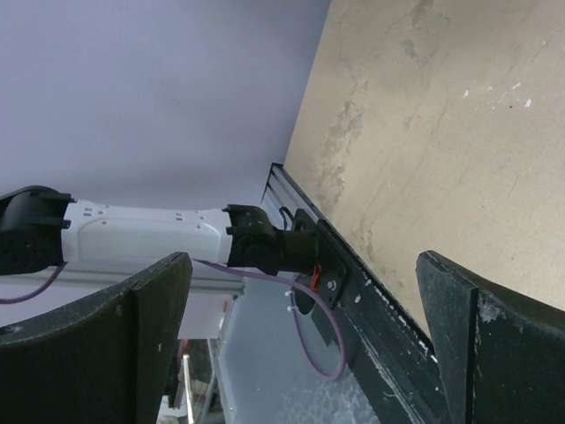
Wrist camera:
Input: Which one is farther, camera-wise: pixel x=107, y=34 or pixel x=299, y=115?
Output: pixel x=299, y=115
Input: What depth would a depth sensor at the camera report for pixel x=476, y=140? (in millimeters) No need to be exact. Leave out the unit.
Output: 342
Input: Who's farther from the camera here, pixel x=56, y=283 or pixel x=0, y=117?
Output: pixel x=56, y=283
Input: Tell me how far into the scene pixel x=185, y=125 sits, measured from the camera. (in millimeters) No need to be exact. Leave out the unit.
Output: 745
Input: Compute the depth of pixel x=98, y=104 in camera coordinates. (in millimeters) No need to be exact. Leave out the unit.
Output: 691
